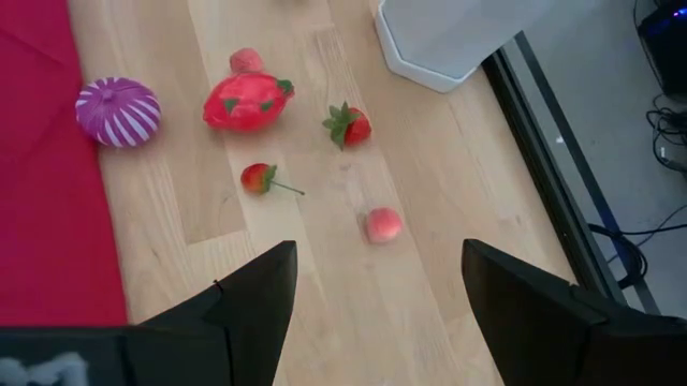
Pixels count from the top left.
If the photo is flipped horizontally, on which side of the pink ball located at (384,224) would the purple-white striped ball located at (118,106) appear: left or right? Answer in JSON. -> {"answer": "right"}
After rotating the image 180 degrees, is the red fruit located at (249,98) on the right or left of the purple-white striped ball located at (118,106)? Answer in JSON. -> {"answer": "left"}
Shifting my gaze from the pink ball located at (384,224) to the red fruit located at (249,98) in this shot, do my eyes move left or right? Answer in JSON. -> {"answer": "left"}
Is the purple-white striped ball located at (118,106) more likely than the pink ball located at (384,224) to fit entirely within the robot hand? Answer in JSON. -> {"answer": "no"}
Suppose you set the pink ball located at (384,224) and the purple-white striped ball located at (118,106) one over the other. Which one could be fully concealed beneath the other, the pink ball located at (384,224) or the purple-white striped ball located at (118,106)? Answer in JSON. -> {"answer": "the pink ball"}
With y measured downward from the top of the image, whose center has the higher y number, the pink ball located at (384,224) or the red fruit located at (249,98)? Answer in JSON. -> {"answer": "the pink ball"}
